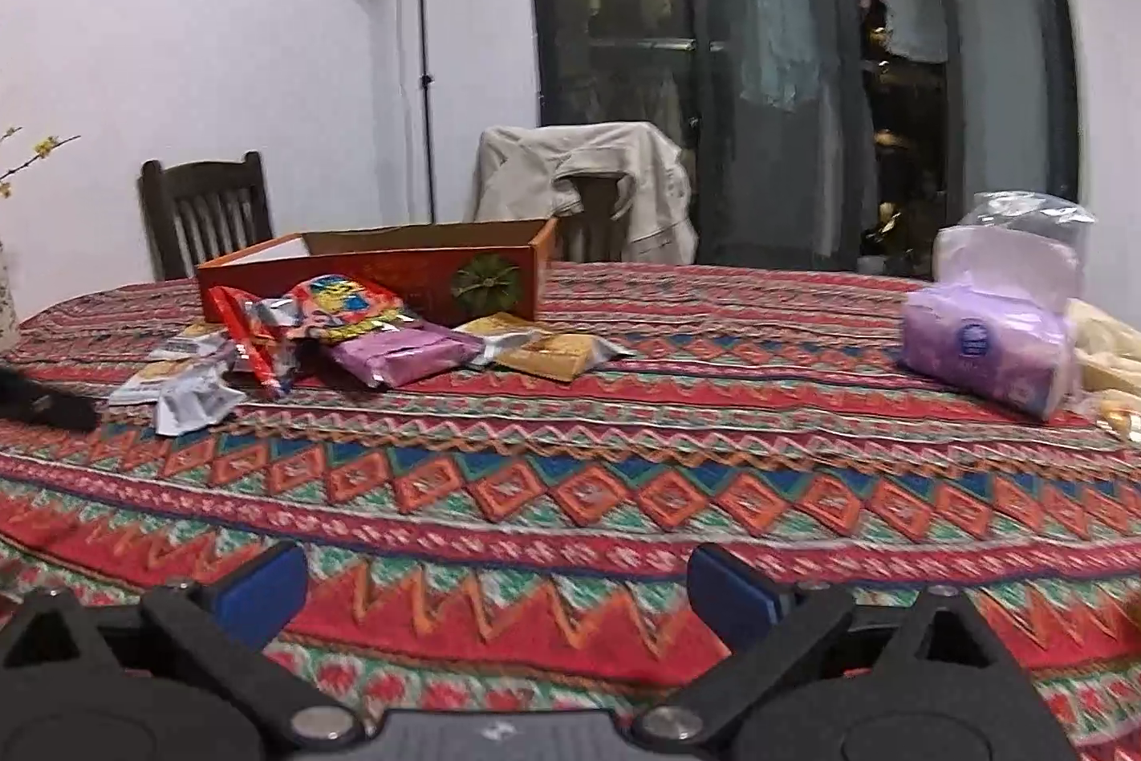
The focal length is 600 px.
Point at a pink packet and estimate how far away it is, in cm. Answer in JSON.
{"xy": [380, 358], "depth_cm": 37.0}
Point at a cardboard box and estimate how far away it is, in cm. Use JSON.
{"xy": [452, 270], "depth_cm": 47.3}
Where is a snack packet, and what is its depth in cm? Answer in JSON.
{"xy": [550, 354], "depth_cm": 38.5}
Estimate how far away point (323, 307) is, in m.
0.430
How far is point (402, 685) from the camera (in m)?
0.157
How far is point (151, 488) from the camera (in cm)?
26.7
